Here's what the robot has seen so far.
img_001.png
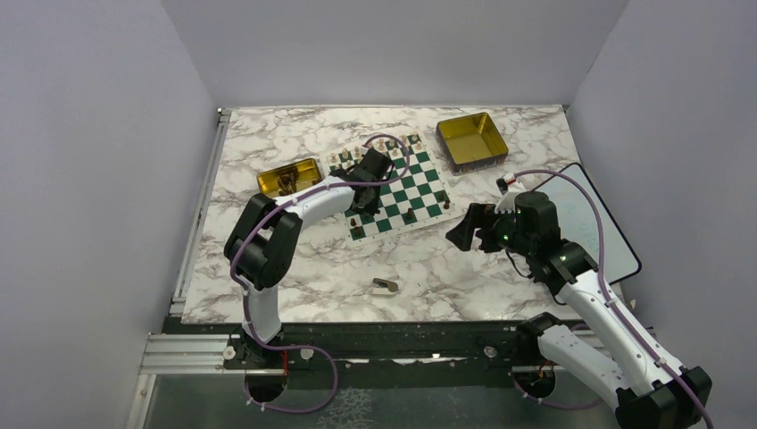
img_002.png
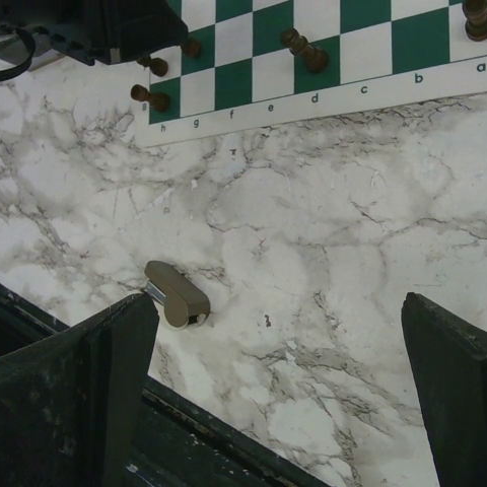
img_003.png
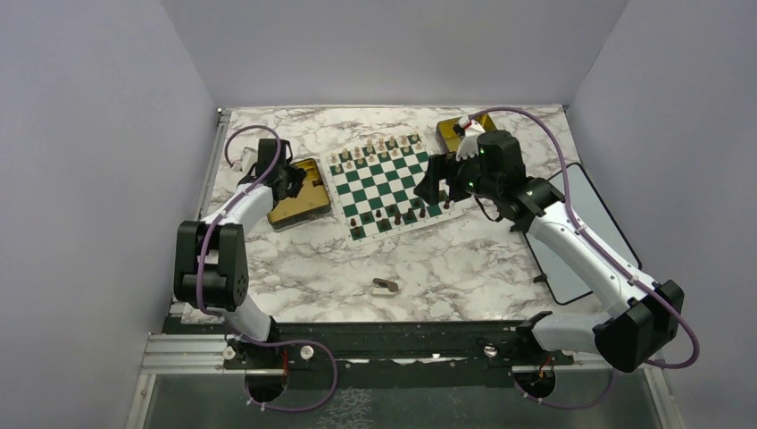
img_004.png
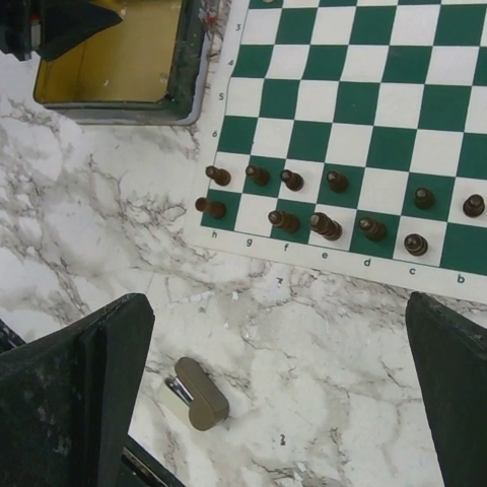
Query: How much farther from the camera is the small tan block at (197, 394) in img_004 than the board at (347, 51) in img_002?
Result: 72mm
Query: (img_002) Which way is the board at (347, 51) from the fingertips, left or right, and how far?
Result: 44mm to the right
